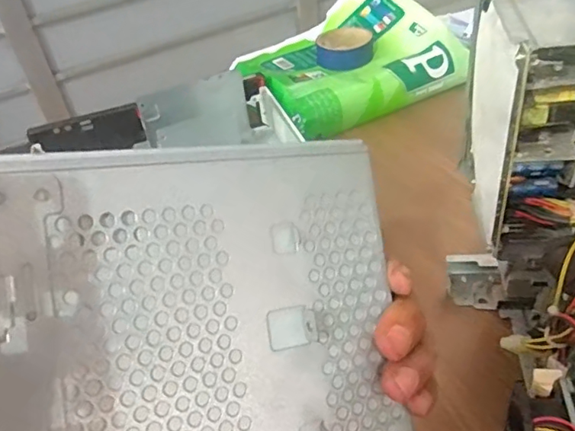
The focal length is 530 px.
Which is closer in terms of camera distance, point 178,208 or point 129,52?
point 178,208

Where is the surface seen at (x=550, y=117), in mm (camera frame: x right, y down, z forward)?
(140, -52, 281)

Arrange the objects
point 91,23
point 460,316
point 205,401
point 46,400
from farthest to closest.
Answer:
point 91,23, point 460,316, point 205,401, point 46,400

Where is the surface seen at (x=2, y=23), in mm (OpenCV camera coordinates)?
(-618, -416, 1148)

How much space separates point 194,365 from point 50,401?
1.81 inches

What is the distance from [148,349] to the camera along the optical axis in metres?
0.177

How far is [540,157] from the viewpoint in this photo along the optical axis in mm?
296

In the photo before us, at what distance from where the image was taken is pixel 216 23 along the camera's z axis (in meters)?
1.432

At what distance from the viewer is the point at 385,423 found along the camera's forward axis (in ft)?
0.691

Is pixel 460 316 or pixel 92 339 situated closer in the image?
pixel 92 339

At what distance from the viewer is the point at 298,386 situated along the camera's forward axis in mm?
197

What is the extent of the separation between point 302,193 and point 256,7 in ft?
4.450

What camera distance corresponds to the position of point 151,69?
4.619 ft

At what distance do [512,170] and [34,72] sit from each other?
4.021 ft

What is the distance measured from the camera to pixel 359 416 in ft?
0.677

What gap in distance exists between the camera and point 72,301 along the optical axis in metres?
0.169

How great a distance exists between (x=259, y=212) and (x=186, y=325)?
0.162ft

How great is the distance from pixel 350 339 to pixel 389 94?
1.974ft

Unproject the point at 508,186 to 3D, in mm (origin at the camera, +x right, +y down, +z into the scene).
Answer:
(129, -17, 309)

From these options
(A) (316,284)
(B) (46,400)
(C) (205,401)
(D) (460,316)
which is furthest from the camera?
(D) (460,316)

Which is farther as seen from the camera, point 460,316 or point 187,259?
point 460,316

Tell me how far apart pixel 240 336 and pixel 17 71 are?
1254 mm

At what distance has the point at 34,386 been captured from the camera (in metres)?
0.161
